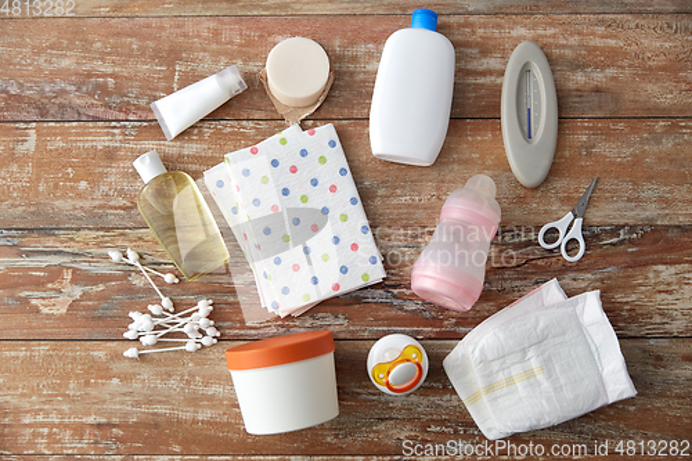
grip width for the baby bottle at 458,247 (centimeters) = 6.7
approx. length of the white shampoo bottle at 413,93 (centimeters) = 18.0
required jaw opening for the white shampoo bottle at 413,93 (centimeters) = 8.8
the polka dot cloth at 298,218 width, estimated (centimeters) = 15.3
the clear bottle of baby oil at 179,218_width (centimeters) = 7.1
